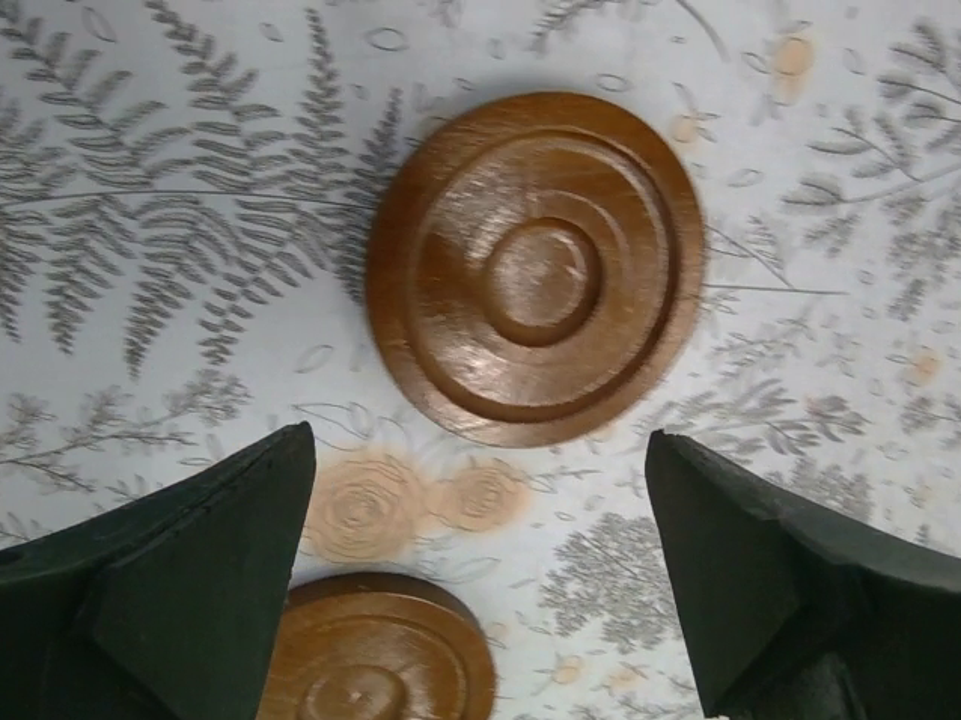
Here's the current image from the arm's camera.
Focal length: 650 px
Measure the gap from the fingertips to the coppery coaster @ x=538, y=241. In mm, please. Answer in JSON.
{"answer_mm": 75}

